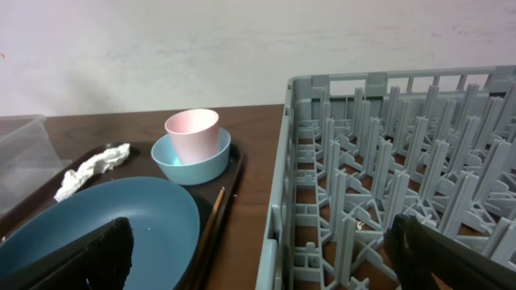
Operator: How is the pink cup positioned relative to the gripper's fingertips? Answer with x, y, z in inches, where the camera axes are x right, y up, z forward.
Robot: -2.7, 1.7, 10.0
